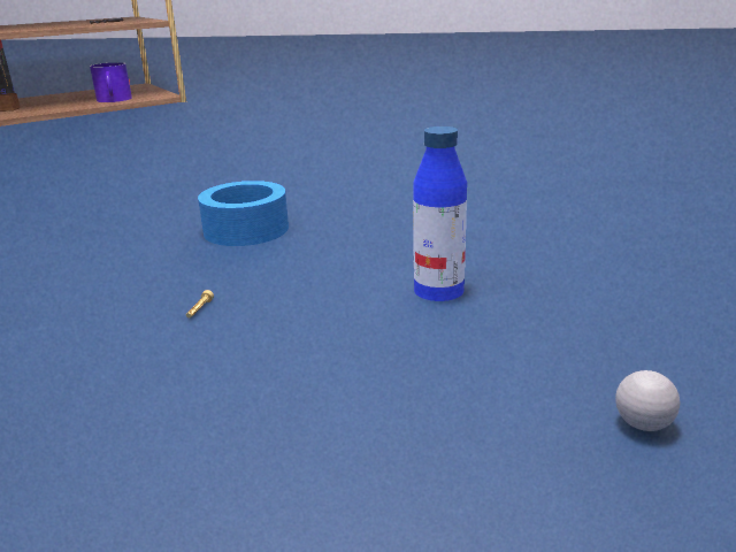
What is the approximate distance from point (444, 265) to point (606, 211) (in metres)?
0.34

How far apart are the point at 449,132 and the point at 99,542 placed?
0.41m

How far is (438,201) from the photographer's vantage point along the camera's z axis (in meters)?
0.59

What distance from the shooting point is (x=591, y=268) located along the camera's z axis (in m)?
0.69

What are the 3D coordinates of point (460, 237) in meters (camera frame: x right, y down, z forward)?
(0.087, -0.036, 0.617)

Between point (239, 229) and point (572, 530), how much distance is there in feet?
1.71

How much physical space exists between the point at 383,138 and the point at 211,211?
1.812ft

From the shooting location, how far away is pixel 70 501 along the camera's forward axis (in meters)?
0.41

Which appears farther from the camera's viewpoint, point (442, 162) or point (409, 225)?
point (409, 225)

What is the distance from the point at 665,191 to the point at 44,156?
1055mm

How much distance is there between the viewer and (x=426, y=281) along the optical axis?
633mm

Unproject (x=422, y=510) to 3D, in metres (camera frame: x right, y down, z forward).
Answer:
(0.033, 0.140, 0.394)

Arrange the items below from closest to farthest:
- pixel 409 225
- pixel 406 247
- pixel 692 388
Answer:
pixel 692 388 → pixel 406 247 → pixel 409 225

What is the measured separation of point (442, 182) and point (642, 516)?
0.32 meters

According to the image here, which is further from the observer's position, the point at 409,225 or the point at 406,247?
the point at 409,225

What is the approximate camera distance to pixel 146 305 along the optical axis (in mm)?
651

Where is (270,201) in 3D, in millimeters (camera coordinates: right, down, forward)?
(-115, -88, 779)

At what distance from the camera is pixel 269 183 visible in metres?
0.85

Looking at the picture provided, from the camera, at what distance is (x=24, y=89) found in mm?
1971

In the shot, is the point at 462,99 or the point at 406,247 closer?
the point at 406,247

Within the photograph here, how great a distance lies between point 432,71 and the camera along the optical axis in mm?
2007

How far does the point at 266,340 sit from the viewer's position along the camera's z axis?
0.58 m

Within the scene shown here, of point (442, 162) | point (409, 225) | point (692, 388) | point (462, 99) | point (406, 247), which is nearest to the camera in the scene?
point (692, 388)
